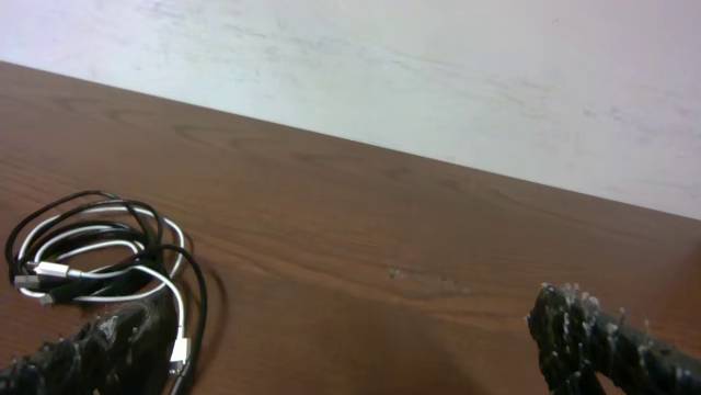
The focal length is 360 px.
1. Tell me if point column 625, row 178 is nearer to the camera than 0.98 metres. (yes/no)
yes
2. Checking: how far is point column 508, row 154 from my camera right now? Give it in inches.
23.3 inches
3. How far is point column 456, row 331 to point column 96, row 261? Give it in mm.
312 millimetres
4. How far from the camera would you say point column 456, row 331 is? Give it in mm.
304 millimetres
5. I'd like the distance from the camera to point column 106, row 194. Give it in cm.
37.2 centimetres
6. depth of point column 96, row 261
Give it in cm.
29.8 centimetres
